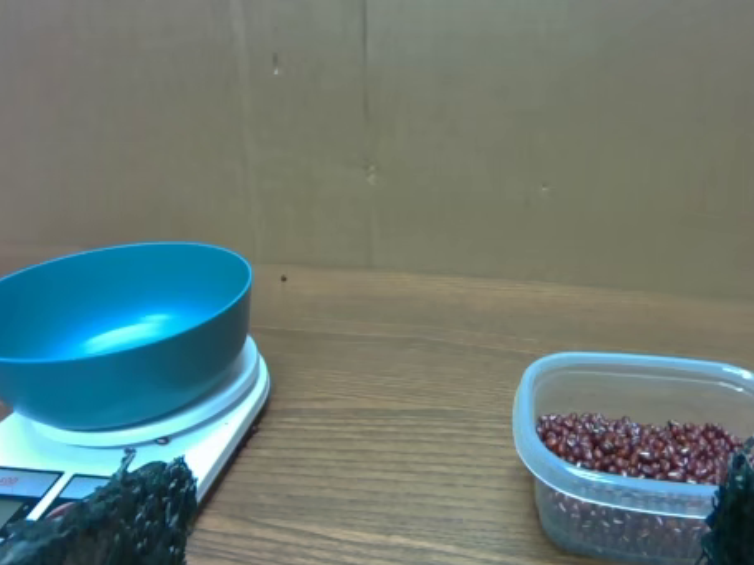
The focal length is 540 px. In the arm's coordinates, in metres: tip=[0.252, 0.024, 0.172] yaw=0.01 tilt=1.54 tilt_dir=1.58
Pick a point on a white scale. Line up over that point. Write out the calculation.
White scale: pixel (30, 468)
Where the gripper would land: below the image
Offset right in the image: about -0.245 m
Offset up in the image: about 0.161 m
Image right, in the arm's axes = (cos(yaw), sin(yaw)) = (cos(0.01), sin(0.01)) = (1.000, 0.010)
Image up, in the arm's axes = (-sin(yaw), cos(yaw)) = (-0.010, 1.000)
Move = offset right * image right + offset up * image up = -0.245 * (1.000, 0.010) + 0.161 * (-0.010, 1.000) = (-0.247, 0.159) m
Target = tip + move = (0.252, 0.024) + (-0.247, 0.159) = (0.005, 0.183) m
Distance to move = sqrt((-0.247)^2 + 0.159^2) = 0.294 m
Lined up to begin with (within 0.02 m)? 0.294 >= 0.02, so no
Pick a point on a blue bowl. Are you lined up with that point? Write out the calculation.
Blue bowl: pixel (101, 336)
Where the gripper would land: below the image
Offset right in the image: about -0.262 m
Offset up in the image: about 0.269 m
Image right, in the arm's axes = (cos(yaw), sin(yaw)) = (cos(0.01), sin(0.01)) = (1.000, 0.010)
Image up, in the arm's axes = (-sin(yaw), cos(yaw)) = (-0.010, 1.000)
Move = offset right * image right + offset up * image up = -0.262 * (1.000, 0.010) + 0.269 * (-0.010, 1.000) = (-0.265, 0.266) m
Target = tip + move = (0.252, 0.024) + (-0.265, 0.266) = (-0.013, 0.290) m
Distance to move = sqrt((-0.265)^2 + 0.266^2) = 0.375 m
Lined up (within 0.02 m)? 0.375 >= 0.02, so no
